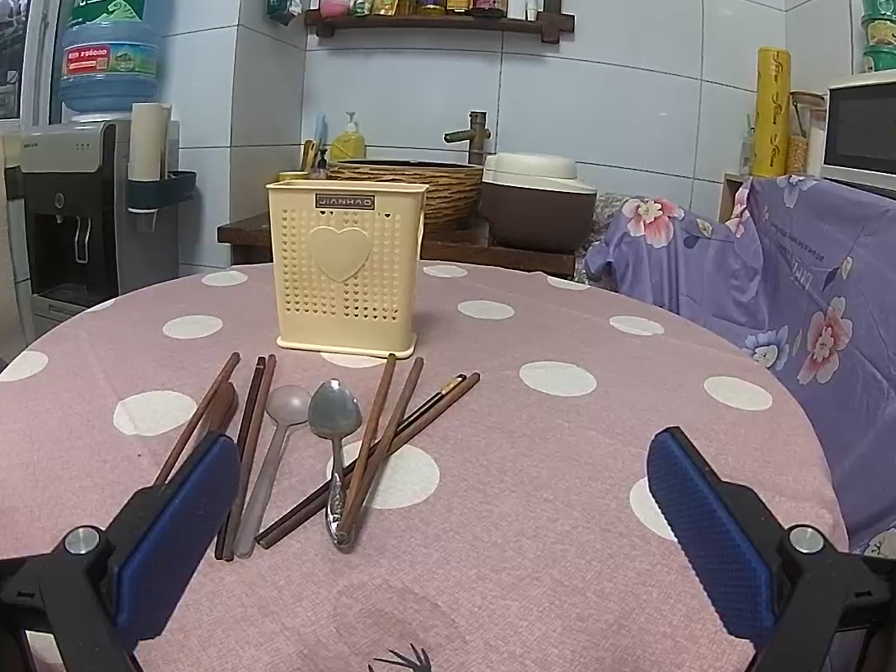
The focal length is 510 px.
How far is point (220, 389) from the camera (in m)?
0.357
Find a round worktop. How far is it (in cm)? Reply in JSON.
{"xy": [565, 580], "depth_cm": 21.2}
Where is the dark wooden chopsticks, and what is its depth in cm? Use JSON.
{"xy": [385, 441], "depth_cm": 31.8}
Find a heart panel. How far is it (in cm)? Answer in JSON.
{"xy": [348, 266], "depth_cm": 44.3}
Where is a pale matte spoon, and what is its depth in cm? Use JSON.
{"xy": [278, 449], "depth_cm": 30.7}
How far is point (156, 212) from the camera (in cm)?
96.0
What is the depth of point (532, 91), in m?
1.341
